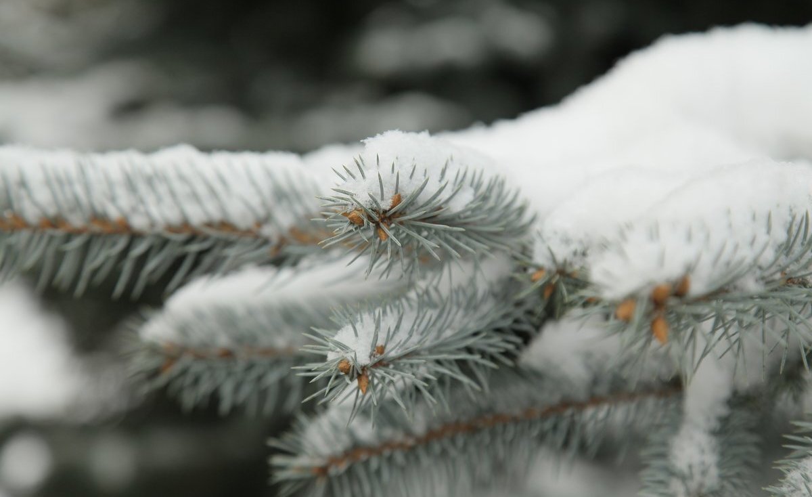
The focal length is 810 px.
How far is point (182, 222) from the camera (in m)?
0.222
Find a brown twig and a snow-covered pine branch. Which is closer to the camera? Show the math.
Brown twig: pixel (480, 424), depth ≈ 22.9 cm
Snow-covered pine branch: pixel (248, 332), depth ≈ 25.3 cm
Comparison: 22.9 < 25.3
Closer to the camera: brown twig
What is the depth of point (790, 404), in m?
0.227
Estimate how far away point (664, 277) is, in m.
0.159
